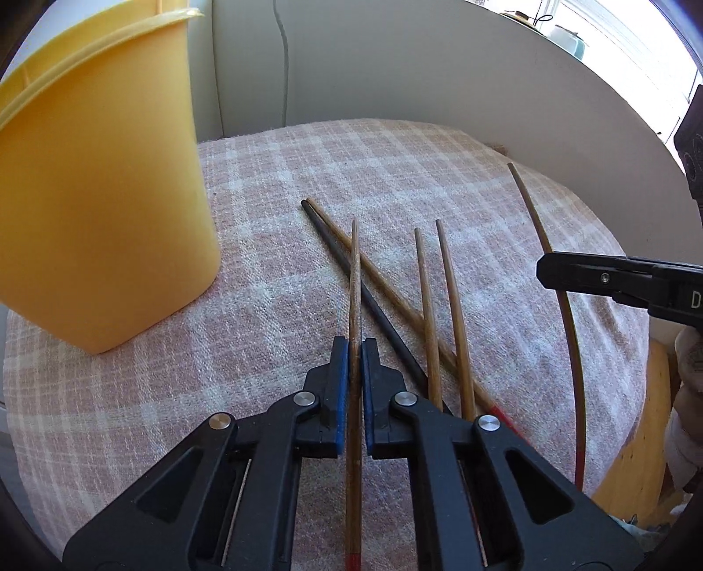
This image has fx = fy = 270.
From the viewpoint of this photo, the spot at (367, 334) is 139 mm away.
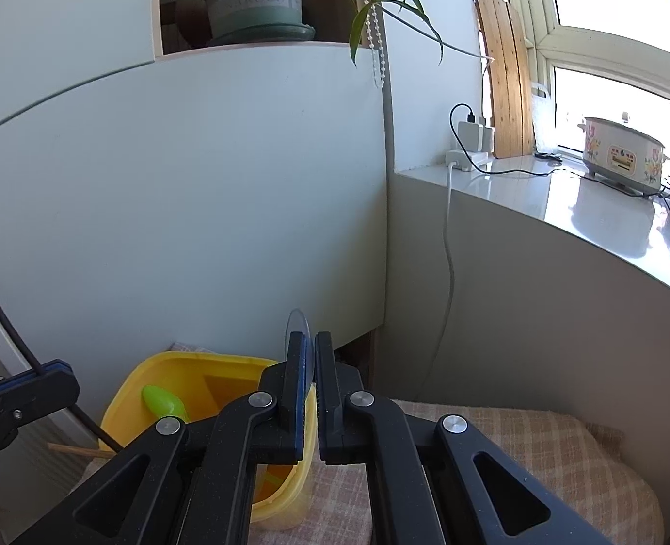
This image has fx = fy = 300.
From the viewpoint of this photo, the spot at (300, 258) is 433 mm away.
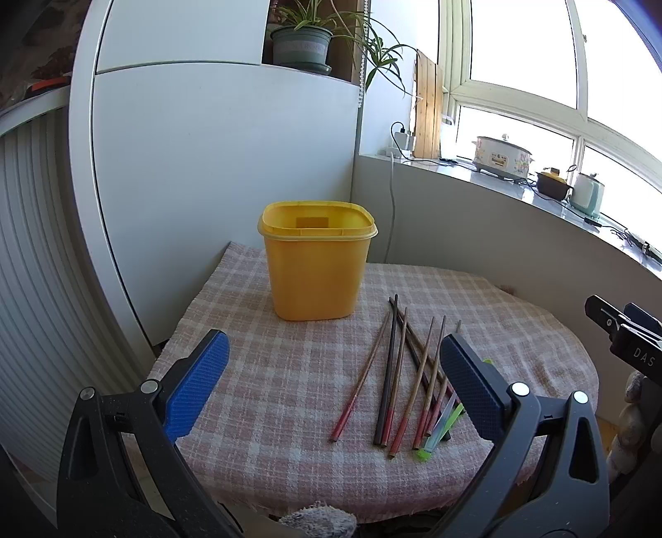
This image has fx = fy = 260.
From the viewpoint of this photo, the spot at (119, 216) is 297 mm away.
